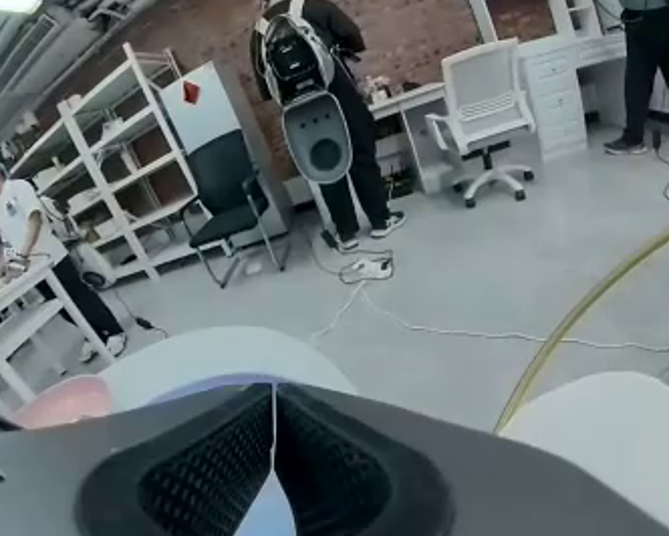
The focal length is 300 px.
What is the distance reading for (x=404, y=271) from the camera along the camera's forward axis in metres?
1.506

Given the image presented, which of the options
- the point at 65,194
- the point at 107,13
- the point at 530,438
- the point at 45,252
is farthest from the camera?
the point at 65,194

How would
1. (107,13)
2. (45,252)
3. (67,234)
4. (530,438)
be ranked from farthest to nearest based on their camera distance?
1. (107,13)
2. (67,234)
3. (45,252)
4. (530,438)

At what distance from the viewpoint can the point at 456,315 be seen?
1154 mm

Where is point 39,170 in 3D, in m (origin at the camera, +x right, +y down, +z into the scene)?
(-3.659, -1.170, 2.612)

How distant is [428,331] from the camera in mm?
1140

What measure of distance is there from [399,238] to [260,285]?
0.885m

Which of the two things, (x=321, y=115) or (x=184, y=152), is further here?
(x=184, y=152)

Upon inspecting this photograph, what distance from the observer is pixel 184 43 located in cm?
208.7

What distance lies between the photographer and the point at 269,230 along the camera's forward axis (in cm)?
239.8

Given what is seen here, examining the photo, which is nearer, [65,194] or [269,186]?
[269,186]

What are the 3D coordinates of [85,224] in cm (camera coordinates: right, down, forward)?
(-261.8, -41.6, 255.4)

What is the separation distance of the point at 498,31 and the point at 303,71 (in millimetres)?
1779

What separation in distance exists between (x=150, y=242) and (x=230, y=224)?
1878 millimetres

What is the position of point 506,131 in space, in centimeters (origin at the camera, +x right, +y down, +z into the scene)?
(93.7, -69.0, 146.9)

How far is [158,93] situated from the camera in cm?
186.5

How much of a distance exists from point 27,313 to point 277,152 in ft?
7.507

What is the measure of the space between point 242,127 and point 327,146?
89.7 centimetres

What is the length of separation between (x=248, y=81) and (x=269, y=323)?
2.084m

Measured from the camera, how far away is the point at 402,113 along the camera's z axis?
1.904 m

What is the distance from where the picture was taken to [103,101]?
80.56 inches

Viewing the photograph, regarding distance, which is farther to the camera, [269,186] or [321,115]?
[269,186]

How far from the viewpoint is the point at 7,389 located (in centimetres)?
158.9
